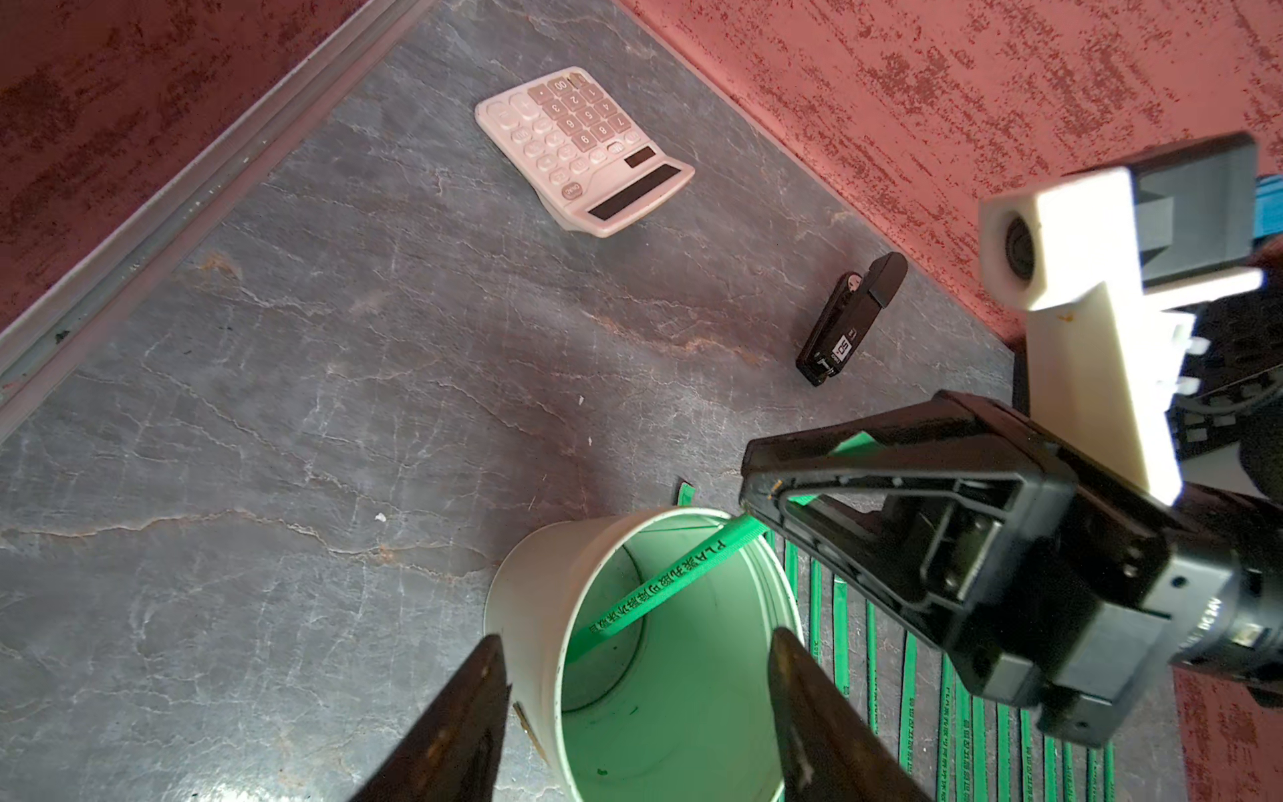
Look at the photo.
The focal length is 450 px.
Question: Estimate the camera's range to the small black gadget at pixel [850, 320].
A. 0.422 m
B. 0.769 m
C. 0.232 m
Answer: A

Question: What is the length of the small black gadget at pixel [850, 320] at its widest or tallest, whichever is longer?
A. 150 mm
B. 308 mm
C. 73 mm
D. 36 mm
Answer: A

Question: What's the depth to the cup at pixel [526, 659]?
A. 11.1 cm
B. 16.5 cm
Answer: B

